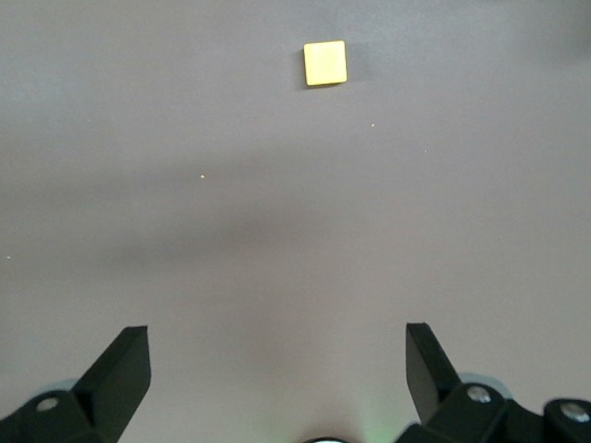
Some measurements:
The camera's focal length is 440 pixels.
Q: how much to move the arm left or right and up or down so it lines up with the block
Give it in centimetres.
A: 3.6 centimetres right, 15.0 centimetres up
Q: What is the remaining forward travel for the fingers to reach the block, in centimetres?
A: 38.6 centimetres
